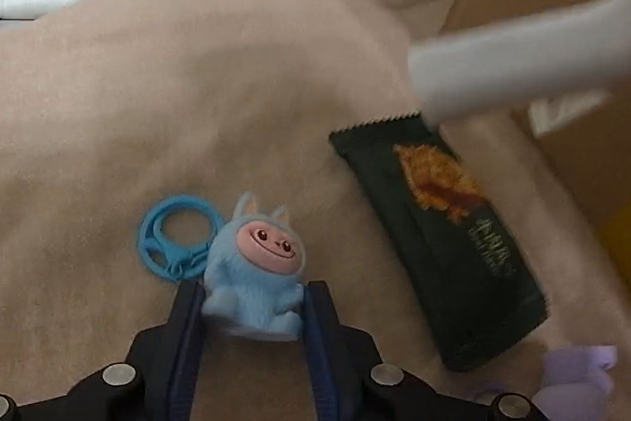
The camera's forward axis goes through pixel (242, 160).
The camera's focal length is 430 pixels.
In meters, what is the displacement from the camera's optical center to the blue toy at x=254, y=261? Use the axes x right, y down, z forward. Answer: 0.000, 0.022, 0.115
